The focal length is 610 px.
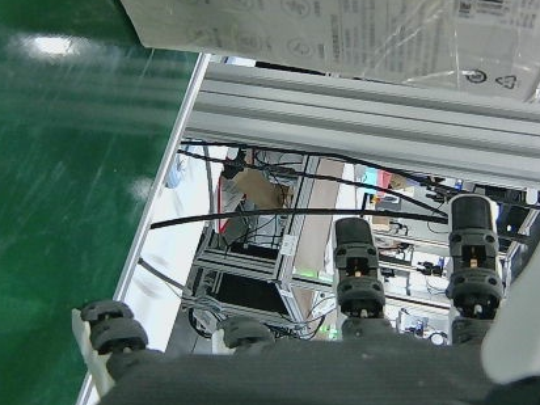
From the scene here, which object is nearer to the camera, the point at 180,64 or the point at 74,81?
the point at 74,81

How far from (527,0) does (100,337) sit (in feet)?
0.51

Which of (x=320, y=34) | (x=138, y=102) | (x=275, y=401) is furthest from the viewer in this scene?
(x=138, y=102)

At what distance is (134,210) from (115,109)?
0.187ft

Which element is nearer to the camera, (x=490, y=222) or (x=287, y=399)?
(x=287, y=399)

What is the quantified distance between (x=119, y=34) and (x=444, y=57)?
0.421 ft

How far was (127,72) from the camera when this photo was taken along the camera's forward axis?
259mm

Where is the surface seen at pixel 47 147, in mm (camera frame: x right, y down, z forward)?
(-75, -19, 210)

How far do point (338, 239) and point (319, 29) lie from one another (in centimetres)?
8.0

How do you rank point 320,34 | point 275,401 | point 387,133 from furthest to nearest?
point 387,133 → point 320,34 → point 275,401

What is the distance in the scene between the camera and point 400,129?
45.3 centimetres

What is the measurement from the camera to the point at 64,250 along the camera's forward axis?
0.23 m

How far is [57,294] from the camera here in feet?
0.77

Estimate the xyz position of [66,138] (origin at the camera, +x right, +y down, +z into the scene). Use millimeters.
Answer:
(-73, -23, 220)

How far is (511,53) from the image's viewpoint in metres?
0.20

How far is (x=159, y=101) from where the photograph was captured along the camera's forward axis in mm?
296

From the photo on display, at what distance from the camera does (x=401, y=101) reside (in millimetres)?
466

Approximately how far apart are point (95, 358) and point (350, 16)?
5.27 inches

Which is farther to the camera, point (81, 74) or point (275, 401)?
point (81, 74)

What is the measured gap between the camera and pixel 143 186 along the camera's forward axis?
0.30m

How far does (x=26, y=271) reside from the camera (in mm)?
212

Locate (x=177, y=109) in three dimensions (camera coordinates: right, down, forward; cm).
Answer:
(-4.8, -4.9, 32.1)

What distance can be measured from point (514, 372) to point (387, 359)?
0.078 feet
